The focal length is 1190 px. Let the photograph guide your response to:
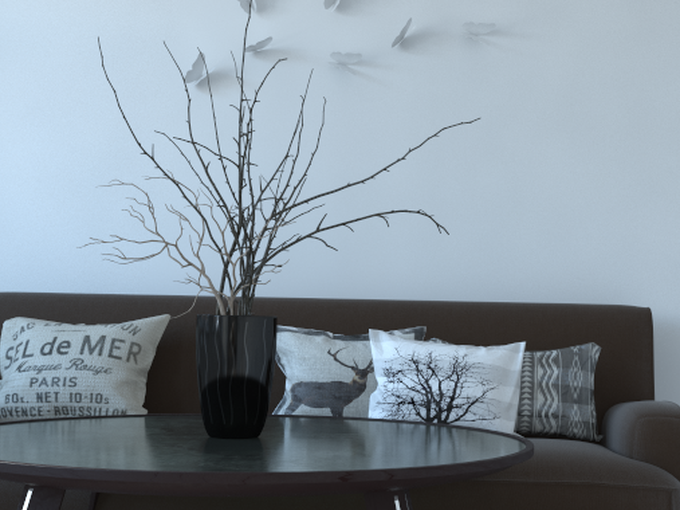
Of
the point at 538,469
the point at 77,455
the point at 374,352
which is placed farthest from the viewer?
the point at 374,352

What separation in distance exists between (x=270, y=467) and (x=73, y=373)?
1542mm

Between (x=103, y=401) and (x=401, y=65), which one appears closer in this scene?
(x=103, y=401)

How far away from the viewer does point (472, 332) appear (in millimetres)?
3633

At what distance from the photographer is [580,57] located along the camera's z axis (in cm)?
391

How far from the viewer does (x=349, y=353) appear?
3.44 m

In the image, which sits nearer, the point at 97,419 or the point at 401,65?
the point at 97,419

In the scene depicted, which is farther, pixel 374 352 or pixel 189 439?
pixel 374 352

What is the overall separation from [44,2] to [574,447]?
7.69 feet

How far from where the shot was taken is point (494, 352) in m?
3.37

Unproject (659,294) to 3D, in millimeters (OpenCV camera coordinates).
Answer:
(1045, 129, 3833)

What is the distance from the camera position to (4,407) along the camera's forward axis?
11.5 feet

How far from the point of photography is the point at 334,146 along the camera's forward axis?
13.0 ft

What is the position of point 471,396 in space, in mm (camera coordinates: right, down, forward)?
(366, 394, 3286)

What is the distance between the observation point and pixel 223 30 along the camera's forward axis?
4.03 metres

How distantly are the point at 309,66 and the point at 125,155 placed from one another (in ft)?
2.24

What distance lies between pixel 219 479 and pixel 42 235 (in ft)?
7.39

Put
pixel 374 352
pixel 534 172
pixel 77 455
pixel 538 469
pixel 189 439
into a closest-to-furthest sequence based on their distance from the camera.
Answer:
pixel 77 455 → pixel 189 439 → pixel 538 469 → pixel 374 352 → pixel 534 172

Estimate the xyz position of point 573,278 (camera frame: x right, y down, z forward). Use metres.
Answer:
(0.77, 0.08, 3.86)

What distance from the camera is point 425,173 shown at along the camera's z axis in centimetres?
394

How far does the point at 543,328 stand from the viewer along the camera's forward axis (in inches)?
142

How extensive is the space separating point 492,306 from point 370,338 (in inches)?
18.1

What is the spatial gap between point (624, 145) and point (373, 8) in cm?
95
